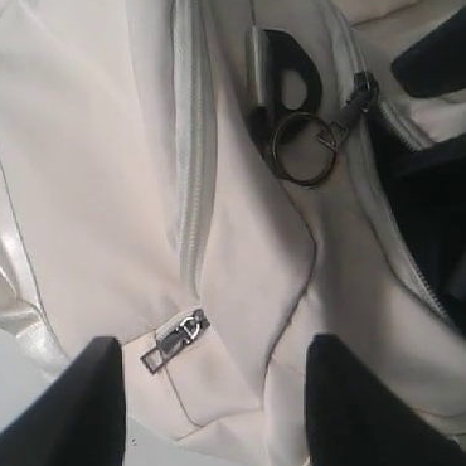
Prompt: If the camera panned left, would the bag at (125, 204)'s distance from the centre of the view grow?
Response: No

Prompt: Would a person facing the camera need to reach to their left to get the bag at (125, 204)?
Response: No

